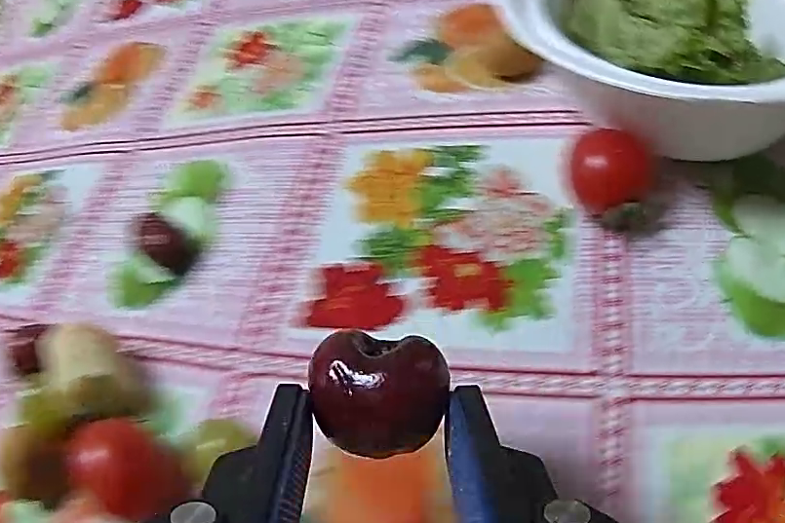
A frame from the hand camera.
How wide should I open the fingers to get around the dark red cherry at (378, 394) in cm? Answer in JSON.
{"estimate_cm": 2.9}

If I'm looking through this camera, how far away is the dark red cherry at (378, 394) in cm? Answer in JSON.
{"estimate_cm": 11.5}

